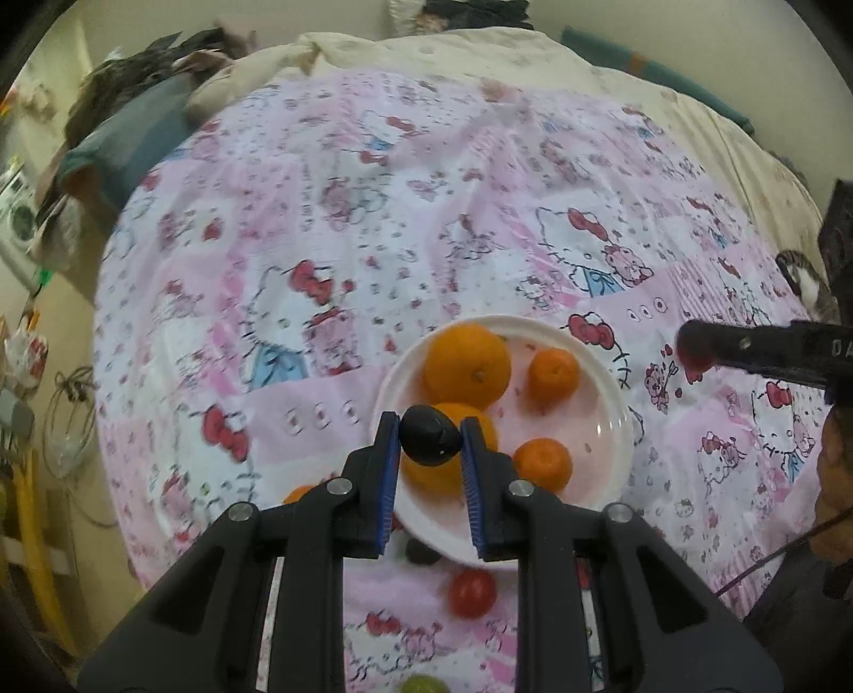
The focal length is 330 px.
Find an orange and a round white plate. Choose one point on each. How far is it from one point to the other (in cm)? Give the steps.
Orange: at (469, 367), depth ≈ 21.9 cm
Round white plate: at (593, 424), depth ≈ 24.1 cm
Difference across the image ≈ 12.0 cm
Depth difference = 24.1 - 21.9 = 2.2 cm
Distance = √(difference across the image² + depth difference²) = √(12.0² + 2.2²) = 12.2 cm
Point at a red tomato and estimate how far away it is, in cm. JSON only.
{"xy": [472, 593], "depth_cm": 16.6}
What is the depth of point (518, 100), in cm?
42.6
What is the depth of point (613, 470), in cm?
20.7
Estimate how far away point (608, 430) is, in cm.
23.0
